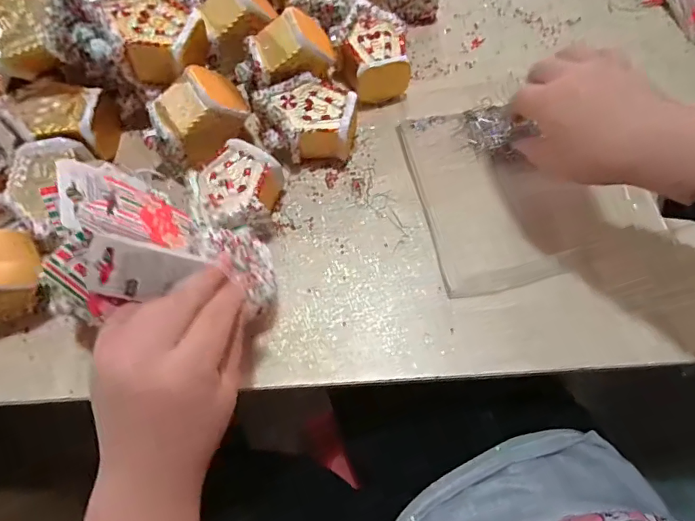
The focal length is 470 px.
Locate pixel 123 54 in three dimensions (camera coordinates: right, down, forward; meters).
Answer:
(-0.164, -0.152, 0.354)

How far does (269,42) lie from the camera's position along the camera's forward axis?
39.0 cm

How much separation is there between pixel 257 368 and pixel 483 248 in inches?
8.08

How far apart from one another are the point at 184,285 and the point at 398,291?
0.17m

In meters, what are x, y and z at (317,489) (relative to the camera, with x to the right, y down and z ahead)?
(-0.033, 0.260, 0.534)

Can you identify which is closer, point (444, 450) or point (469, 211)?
point (469, 211)

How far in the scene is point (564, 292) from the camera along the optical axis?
37.5 centimetres

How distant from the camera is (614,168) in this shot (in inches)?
11.95

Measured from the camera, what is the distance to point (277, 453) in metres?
0.53

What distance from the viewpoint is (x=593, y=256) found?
15.00 inches

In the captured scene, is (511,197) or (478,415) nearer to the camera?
(511,197)

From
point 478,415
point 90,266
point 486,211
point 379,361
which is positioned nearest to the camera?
point 90,266

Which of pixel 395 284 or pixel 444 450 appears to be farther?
pixel 444 450

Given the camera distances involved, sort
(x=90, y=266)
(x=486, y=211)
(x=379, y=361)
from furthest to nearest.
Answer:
(x=486, y=211)
(x=379, y=361)
(x=90, y=266)

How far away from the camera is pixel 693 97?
0.42 m

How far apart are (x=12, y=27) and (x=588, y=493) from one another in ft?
1.84

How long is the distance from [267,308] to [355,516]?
0.31 m

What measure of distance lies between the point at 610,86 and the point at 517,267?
149 mm

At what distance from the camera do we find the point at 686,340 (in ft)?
1.19

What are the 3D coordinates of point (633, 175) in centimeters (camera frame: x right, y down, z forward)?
(18.5, -5.5, 29.6)

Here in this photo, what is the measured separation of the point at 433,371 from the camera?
354 mm

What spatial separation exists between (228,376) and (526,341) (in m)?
0.23

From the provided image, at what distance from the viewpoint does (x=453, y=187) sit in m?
0.41
